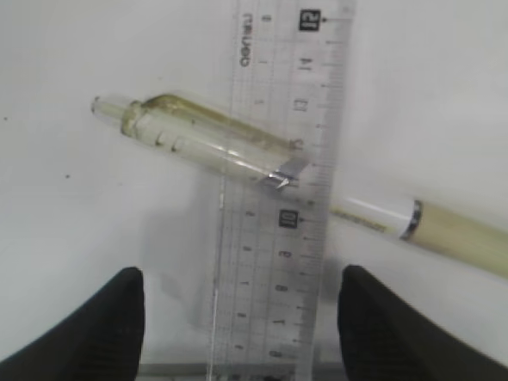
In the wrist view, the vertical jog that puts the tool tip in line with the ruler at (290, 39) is 7 cm up.
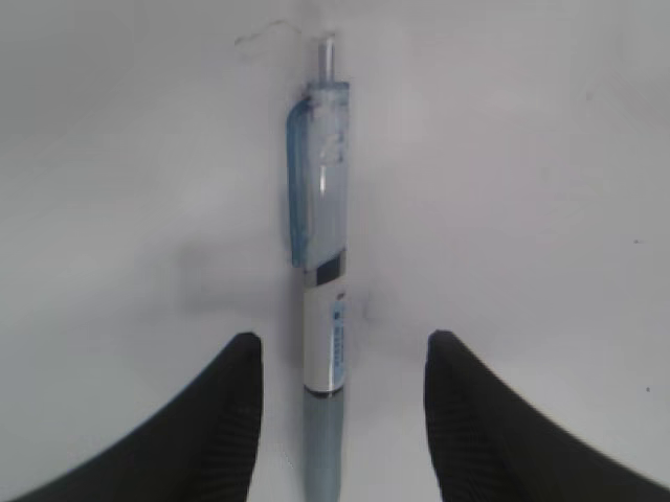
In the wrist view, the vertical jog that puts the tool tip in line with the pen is 5 cm up.
